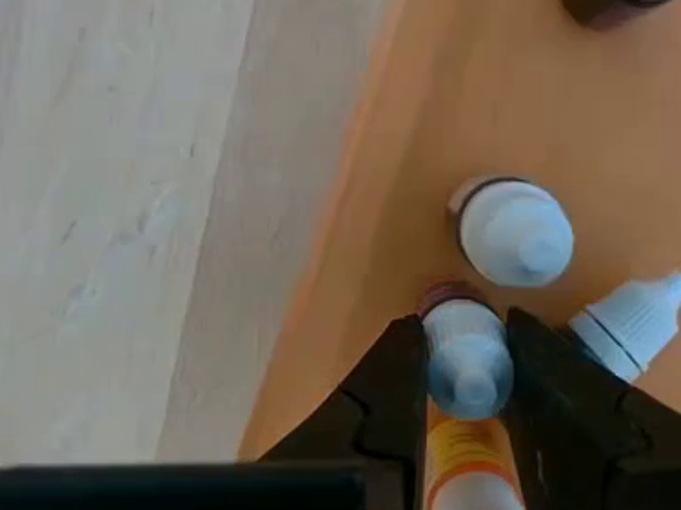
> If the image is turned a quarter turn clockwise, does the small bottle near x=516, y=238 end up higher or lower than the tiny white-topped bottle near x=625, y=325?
higher
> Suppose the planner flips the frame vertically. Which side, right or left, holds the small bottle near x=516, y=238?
right
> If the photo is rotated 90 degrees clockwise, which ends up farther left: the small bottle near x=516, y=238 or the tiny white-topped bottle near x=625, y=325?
the tiny white-topped bottle
